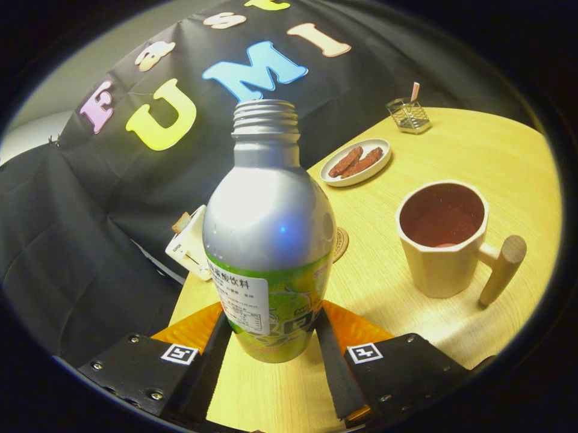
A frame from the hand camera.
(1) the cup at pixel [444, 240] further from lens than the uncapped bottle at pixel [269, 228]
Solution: yep
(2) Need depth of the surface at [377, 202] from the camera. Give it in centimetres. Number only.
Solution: 35.0
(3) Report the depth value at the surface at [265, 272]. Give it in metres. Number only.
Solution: 0.072
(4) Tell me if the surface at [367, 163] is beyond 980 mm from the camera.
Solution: nope
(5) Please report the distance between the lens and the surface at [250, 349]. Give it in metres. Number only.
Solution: 0.111
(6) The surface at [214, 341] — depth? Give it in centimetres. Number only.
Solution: 7.9
